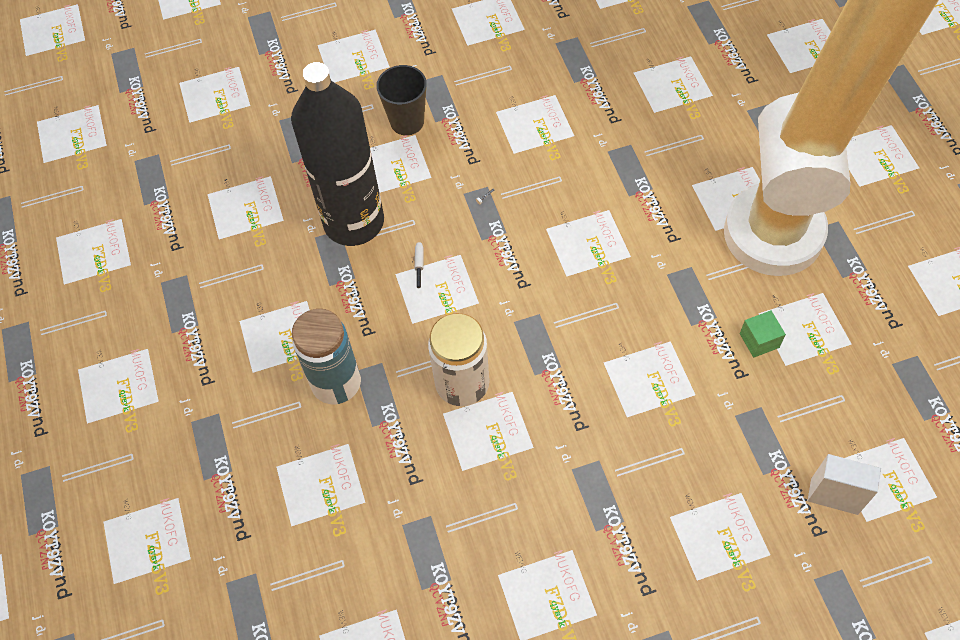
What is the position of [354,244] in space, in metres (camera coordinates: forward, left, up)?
(1.507, 0.175, 0.106)

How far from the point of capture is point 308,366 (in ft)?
4.260

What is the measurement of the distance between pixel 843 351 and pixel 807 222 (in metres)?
0.175

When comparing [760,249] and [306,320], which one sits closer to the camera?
[306,320]

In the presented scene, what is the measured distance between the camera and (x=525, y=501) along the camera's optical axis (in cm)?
132.6

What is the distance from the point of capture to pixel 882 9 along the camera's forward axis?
41.95 inches

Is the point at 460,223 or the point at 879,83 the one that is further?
the point at 460,223

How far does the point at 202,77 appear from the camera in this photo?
166.6cm

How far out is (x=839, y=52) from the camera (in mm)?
1140

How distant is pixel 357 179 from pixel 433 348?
26.0 centimetres

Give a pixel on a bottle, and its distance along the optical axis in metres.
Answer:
[337,158], 1.334 metres

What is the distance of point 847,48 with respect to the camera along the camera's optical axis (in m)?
1.128

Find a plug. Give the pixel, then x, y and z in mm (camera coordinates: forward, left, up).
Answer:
(418, 263), at (1479, 84, 77)

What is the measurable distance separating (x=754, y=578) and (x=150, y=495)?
2.442 ft

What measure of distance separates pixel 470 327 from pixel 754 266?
0.423 metres

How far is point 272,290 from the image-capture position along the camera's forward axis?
1481 millimetres

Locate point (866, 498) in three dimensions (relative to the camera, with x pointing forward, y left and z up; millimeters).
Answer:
(1252, -449, -207)

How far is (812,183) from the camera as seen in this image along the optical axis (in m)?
1.288
